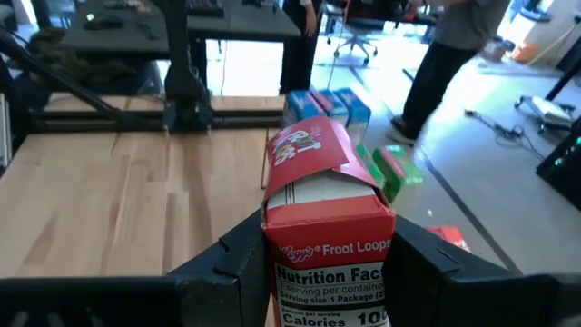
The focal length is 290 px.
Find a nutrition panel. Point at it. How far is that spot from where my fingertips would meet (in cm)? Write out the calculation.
Where the fingertips would meet: at (324, 213), depth ~ 10.9 cm
Nutrition panel: at (328, 291), depth ~ 8.5 cm
Forward = object depth - fingertip depth = 8.5 - 10.9 = -2.4 cm
Right of the fingertips ~ -0.1 cm
Down from the fingertips ~ 1.9 cm
Total distance = sqrt(forward**2 + right**2 + down**2) = sqrt((-2.4)**2 + (-0.1)**2 + 1.9**2) = 3.1 cm
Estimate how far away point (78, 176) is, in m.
0.630
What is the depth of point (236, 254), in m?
0.067
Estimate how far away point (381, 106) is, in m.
2.864
